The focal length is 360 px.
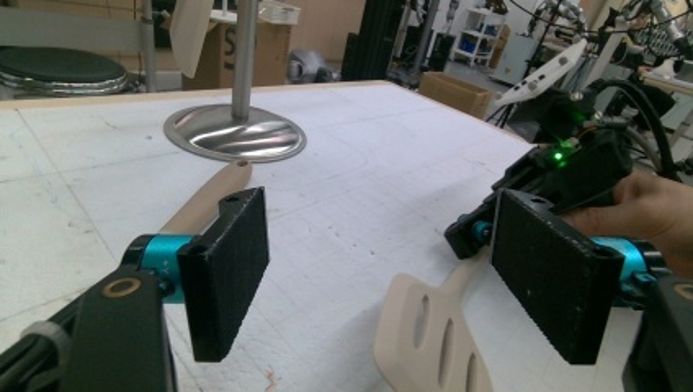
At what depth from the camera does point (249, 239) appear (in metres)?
0.09

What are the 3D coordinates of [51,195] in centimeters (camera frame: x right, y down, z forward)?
(-20.4, -0.1, 24.3)

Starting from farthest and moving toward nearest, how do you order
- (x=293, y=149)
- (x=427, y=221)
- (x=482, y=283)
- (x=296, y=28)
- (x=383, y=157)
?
(x=296, y=28) > (x=383, y=157) > (x=293, y=149) > (x=427, y=221) > (x=482, y=283)

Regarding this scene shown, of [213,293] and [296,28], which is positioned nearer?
[213,293]

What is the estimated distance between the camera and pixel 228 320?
2.99 inches

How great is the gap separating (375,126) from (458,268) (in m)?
0.28

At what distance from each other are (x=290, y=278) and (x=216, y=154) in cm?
16.5

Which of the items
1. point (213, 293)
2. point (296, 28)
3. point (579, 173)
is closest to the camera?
point (213, 293)

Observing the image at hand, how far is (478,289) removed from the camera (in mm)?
255

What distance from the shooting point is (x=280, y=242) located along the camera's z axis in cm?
25.2

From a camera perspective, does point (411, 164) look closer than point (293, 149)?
No

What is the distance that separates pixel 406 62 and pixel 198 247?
3783 mm

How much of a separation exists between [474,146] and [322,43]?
293.3 cm

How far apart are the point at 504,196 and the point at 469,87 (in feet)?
7.71

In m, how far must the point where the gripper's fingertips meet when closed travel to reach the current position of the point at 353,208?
0.20

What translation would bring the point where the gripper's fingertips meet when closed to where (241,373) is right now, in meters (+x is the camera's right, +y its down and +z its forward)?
(-0.060, 0.077, 0.054)

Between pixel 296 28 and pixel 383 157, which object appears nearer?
pixel 383 157

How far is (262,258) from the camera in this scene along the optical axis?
104 millimetres

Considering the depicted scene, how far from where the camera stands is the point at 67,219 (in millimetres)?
227

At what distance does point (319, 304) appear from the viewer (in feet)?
0.70

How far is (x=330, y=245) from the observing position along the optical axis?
0.26m

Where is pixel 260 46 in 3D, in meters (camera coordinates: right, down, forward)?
(-0.436, -0.757, 1.791)

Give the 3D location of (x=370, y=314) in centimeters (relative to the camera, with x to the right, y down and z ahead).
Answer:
(1.4, 7.2, 21.5)

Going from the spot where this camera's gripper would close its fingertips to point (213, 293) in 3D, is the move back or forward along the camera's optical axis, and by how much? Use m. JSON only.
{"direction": "back", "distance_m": 0.044}

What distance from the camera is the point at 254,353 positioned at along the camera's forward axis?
0.18m

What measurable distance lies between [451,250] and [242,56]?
0.880 feet

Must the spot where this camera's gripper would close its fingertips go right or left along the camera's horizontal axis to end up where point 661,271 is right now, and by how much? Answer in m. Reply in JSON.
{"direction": "right", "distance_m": 0.055}
